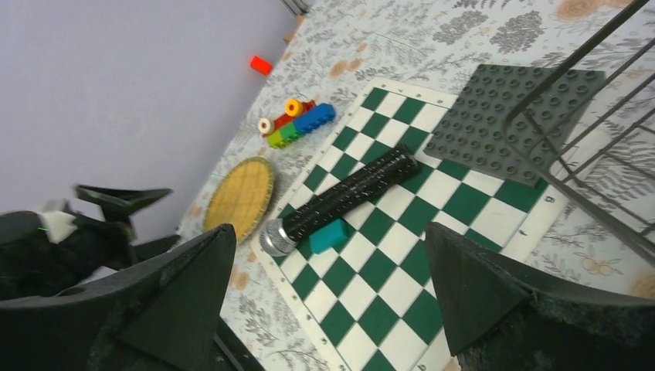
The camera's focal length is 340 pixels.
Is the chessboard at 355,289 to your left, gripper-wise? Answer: no
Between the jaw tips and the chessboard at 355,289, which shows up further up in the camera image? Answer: the jaw tips
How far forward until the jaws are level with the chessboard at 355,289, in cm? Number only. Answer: 7.2
